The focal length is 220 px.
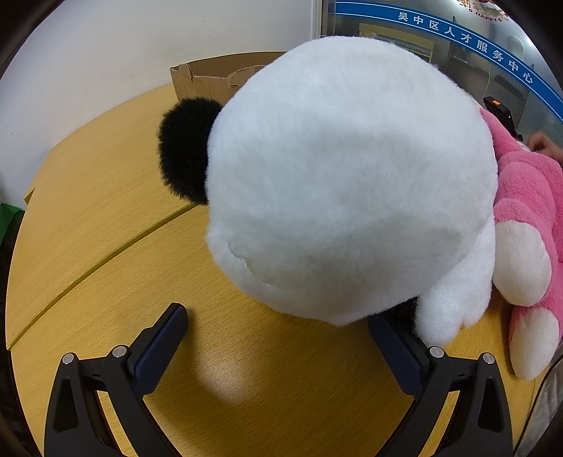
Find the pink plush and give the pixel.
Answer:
[531,225]

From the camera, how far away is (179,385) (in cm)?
9.9

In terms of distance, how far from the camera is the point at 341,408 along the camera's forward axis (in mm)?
92

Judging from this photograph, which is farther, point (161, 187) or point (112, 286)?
point (161, 187)

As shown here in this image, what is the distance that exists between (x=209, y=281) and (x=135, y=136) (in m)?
0.339

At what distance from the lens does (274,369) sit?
0.108 meters

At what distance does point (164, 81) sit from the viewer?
1.949 ft

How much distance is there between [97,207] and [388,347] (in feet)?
0.988

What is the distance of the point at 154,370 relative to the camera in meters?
0.069

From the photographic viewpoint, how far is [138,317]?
0.122m

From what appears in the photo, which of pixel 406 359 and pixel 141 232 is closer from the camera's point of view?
pixel 406 359

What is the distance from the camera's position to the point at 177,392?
9.6 cm

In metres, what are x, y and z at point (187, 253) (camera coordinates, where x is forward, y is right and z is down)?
(0.154, -0.069, 0.009)

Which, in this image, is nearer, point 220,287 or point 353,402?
point 353,402

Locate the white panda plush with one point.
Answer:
(352, 183)

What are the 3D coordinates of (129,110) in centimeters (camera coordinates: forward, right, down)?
(43.6, -44.1, -39.2)

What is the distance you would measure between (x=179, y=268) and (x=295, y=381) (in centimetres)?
11.0

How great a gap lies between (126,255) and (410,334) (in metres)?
0.208

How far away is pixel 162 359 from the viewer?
0.078 metres
